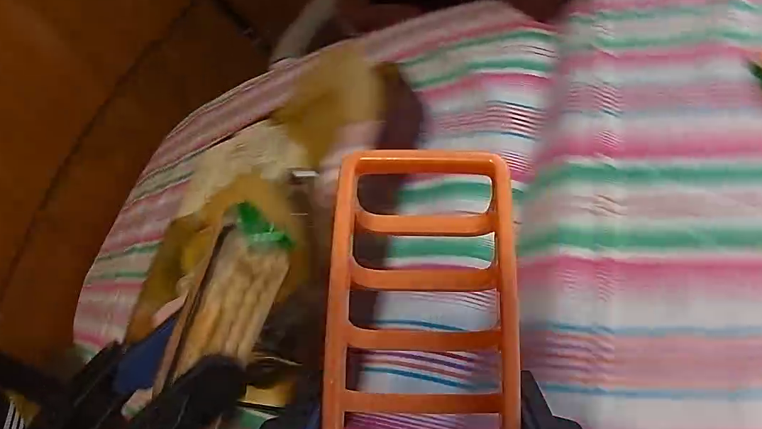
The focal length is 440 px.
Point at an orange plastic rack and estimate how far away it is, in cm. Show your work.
Location: (340, 400)
Edges: (323, 401), (519, 404)
Apparent size = √((519 - 323)² + (404 - 401)²) = 196 px
Physical size ≈ 4.9 cm
Distance = focal length · physical size / apparent size = 440 · 4.9 / 196 = 11.0 cm
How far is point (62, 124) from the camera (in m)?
0.71
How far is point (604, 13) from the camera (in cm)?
32.5
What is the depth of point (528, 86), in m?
0.34
